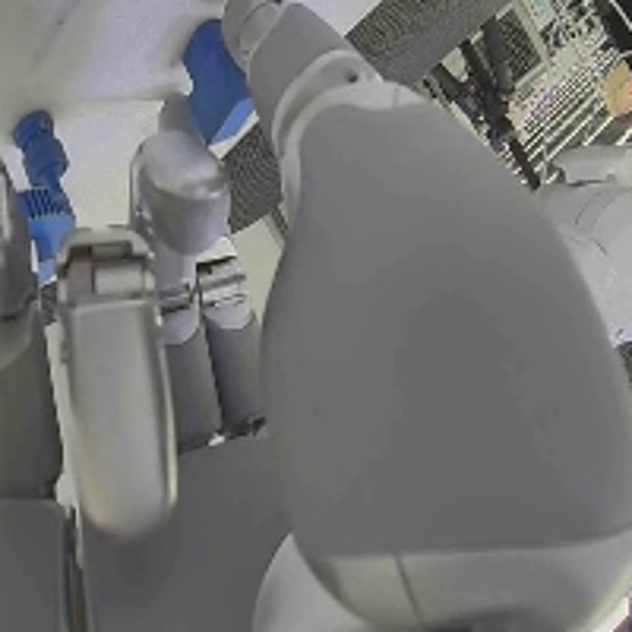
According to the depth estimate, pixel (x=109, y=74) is 111 mm from the camera.
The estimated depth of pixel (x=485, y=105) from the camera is 677 mm.
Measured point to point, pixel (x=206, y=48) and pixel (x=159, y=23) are 18 mm apart.
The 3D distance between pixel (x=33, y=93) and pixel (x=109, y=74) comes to 25 mm.
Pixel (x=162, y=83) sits 135 mm from the camera.
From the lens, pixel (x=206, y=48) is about 118 mm away.
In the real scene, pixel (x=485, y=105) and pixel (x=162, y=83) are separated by 683 mm, point to point.
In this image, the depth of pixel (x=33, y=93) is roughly 96 mm.
